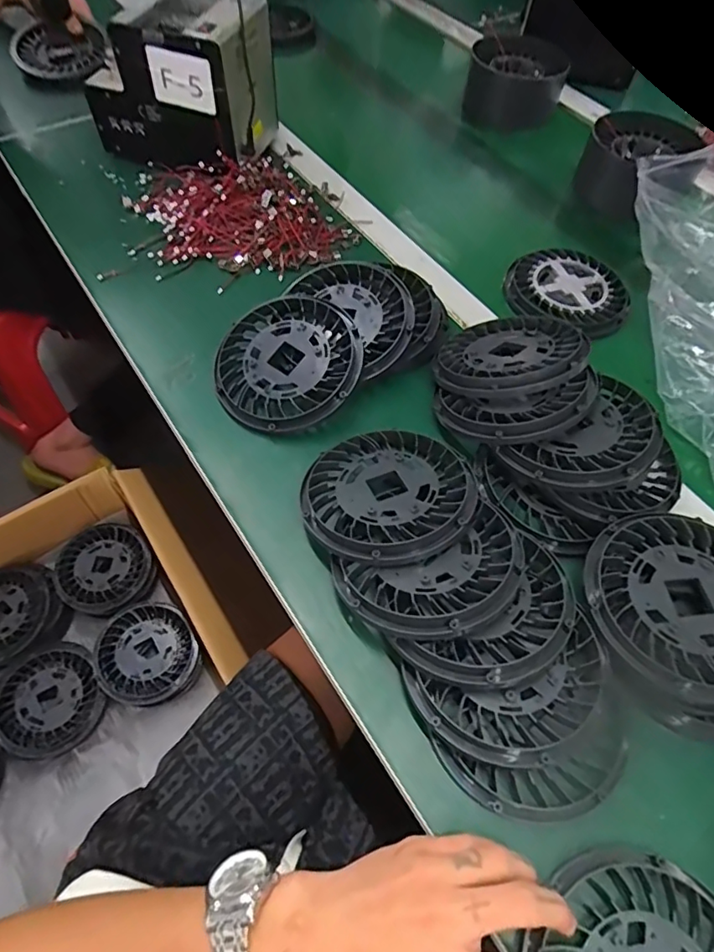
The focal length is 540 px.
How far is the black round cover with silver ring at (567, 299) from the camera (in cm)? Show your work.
Endpoints: (507, 270), (629, 310)
Real size ~ 14.0 cm
Size in pixels = sqrt((629 - 507)**2 + (310 - 270)**2) = 128 px
Depth = focal length * real size / size in pixels = 540 * 14.0 / 128 = 59.1 cm
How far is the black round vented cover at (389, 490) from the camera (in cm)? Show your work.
Endpoints: (300, 498), (479, 498)
Real size ~ 13.7 cm
Size in pixels = 479 - 300 = 179 px
Depth = focal length * real size / size in pixels = 540 * 13.7 / 179 = 41.3 cm
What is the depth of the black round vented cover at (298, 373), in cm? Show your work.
Endpoints: (214, 364), (363, 364)
Real size ~ 13.3 cm
Size in pixels = 363 - 214 = 149 px
Depth = focal length * real size / size in pixels = 540 * 13.3 / 149 = 48.2 cm
